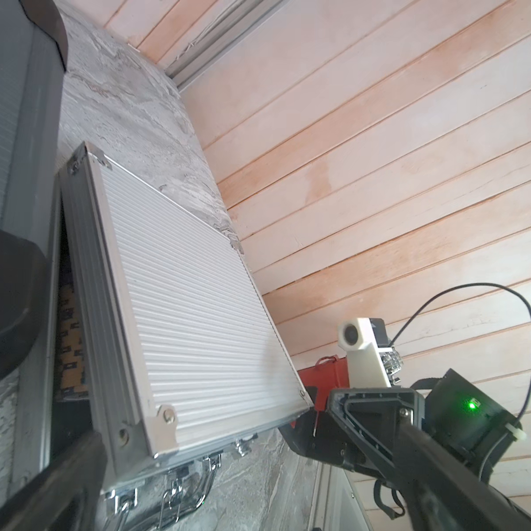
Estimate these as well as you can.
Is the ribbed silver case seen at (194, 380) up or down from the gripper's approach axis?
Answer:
down
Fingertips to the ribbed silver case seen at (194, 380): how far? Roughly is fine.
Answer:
93mm
